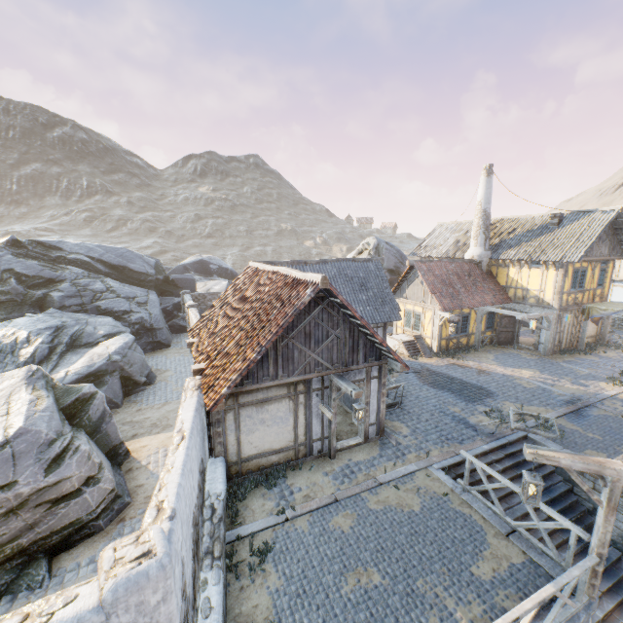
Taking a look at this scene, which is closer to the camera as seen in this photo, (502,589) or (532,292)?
(502,589)

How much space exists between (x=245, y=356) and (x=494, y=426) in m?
10.1

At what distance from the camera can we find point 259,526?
7.70 m

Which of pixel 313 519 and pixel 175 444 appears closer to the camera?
pixel 175 444

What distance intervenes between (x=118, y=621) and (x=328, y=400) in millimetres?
7138

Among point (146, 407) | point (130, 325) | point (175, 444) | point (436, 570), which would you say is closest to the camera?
point (175, 444)

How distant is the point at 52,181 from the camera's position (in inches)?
2869

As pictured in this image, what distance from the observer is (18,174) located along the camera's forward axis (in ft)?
228

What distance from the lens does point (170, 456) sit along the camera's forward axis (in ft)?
19.4

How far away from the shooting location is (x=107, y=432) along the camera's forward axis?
9711 mm

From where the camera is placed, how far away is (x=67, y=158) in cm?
7919

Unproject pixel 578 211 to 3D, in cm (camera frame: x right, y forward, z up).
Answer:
(1638, 1909, 612)

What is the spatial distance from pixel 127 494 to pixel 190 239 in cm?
6533

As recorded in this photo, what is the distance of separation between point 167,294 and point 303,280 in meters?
20.7

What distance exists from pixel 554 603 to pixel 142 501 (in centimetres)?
970

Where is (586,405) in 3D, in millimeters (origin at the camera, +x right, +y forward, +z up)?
(11849, 13422, -4048)

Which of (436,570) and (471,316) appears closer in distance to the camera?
(436,570)

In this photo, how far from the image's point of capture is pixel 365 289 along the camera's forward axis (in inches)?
656

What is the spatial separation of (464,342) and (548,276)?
625 cm

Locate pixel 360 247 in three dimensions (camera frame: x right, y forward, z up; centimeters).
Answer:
(455, 2884, 590)

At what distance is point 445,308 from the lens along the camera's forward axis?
1883 cm

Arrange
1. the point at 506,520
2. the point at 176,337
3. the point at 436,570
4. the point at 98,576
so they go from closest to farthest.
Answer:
the point at 98,576
the point at 436,570
the point at 506,520
the point at 176,337

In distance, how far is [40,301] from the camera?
18.4 meters
